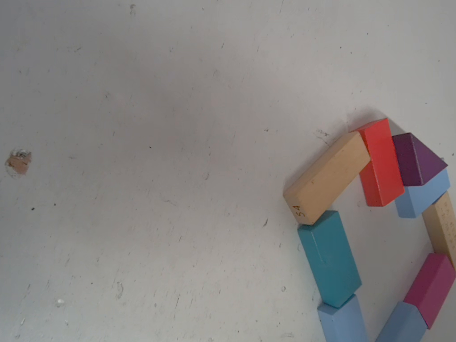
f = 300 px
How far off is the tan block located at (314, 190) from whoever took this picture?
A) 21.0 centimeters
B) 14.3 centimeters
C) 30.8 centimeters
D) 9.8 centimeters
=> A) 21.0 centimeters
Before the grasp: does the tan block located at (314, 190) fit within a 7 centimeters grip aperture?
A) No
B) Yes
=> B) Yes
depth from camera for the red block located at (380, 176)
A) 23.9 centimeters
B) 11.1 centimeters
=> A) 23.9 centimeters
